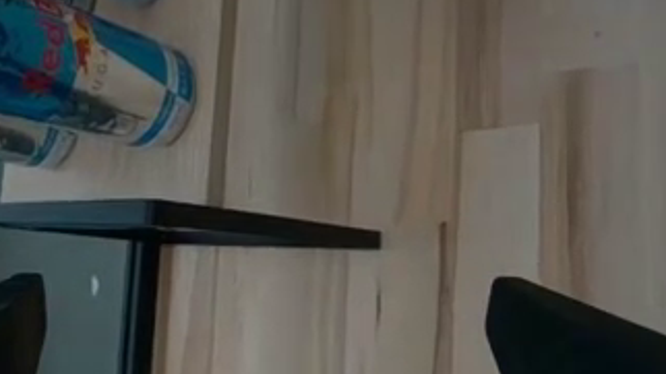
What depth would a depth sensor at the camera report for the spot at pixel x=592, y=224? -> 0.346 metres.
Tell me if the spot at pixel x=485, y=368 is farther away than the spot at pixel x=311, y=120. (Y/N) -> N.
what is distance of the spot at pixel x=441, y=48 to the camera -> 0.406 metres.
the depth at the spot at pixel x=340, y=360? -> 0.415 metres.
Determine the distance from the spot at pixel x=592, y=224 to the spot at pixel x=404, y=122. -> 0.120 metres.
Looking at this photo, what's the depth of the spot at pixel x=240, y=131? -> 0.492 metres.
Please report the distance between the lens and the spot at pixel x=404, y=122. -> 0.413 metres.
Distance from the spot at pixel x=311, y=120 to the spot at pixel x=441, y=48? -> 0.098 metres.
